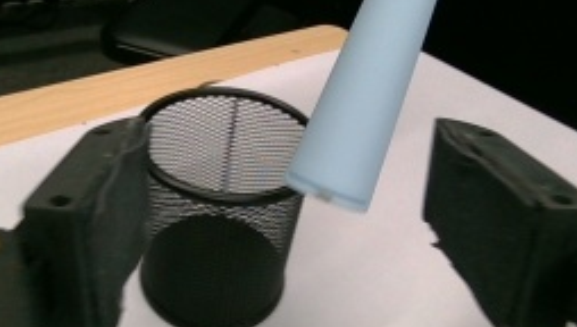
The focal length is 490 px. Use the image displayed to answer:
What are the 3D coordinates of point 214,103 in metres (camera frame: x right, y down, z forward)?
(-0.040, -0.032, 0.262)

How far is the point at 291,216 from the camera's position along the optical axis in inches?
8.95

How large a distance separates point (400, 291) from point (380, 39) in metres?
0.19

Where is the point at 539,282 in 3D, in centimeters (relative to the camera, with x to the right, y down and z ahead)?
(3.8, 1.8, 7.7)

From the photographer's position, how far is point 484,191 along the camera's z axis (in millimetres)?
86

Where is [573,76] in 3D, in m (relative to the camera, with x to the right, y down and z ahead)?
(0.362, -0.112, 0.647)

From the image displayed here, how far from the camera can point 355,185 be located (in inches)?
5.90

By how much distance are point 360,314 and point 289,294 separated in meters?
0.04

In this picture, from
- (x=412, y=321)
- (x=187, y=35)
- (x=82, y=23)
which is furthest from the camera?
(x=82, y=23)

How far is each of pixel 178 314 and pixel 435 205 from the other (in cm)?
18.5

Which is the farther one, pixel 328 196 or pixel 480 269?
pixel 328 196

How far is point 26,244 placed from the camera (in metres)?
0.07

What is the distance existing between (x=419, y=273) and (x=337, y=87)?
0.654 ft

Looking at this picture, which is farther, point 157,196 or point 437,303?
point 437,303

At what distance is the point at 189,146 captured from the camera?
0.27 metres

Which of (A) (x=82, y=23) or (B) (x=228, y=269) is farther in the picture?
(A) (x=82, y=23)

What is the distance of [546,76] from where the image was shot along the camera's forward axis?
26.31 inches

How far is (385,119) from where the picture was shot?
15.1cm

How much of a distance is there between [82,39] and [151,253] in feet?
5.83

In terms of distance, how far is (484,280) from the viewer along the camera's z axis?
87 millimetres

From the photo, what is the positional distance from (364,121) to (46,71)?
1687 millimetres

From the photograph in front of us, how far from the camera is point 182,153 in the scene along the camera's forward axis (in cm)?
26.4

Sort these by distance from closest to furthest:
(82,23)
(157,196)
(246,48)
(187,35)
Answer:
(157,196), (246,48), (187,35), (82,23)
